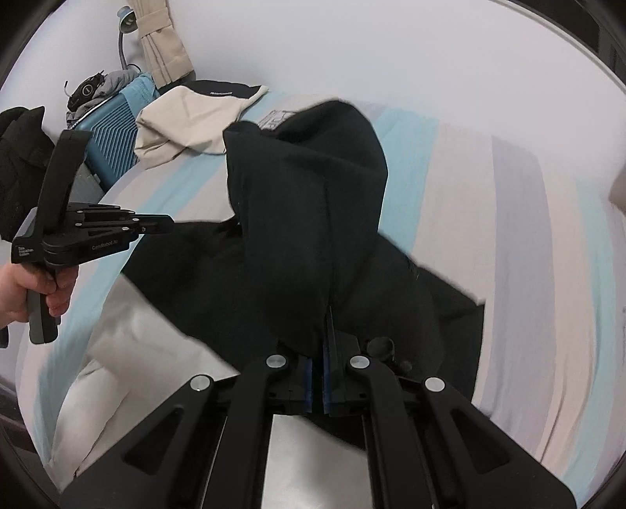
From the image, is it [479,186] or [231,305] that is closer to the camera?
[231,305]

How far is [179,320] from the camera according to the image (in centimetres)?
25.8

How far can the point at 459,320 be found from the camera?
9.37 inches

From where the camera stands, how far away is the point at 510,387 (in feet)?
0.64

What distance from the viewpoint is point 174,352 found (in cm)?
23.5

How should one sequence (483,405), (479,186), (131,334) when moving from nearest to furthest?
(483,405) → (131,334) → (479,186)

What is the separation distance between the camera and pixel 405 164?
40.4cm

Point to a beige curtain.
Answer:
[164,43]

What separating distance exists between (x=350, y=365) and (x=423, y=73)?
66.1 centimetres

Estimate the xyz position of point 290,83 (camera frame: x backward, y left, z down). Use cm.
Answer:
(-60.7, 8.8, -53.1)

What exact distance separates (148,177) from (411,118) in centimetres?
69.2

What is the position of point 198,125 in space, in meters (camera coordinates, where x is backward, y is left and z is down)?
(-0.504, 0.307, -0.337)

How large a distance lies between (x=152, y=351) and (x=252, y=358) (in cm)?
13.5

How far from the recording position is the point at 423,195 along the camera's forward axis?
1.198ft

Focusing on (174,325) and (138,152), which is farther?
(138,152)

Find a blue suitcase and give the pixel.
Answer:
[114, 149]

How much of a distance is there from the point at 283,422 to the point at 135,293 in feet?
0.89

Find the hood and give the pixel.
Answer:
(305, 204)

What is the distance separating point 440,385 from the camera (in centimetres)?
6.4

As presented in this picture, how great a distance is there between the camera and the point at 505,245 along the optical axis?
0.30m
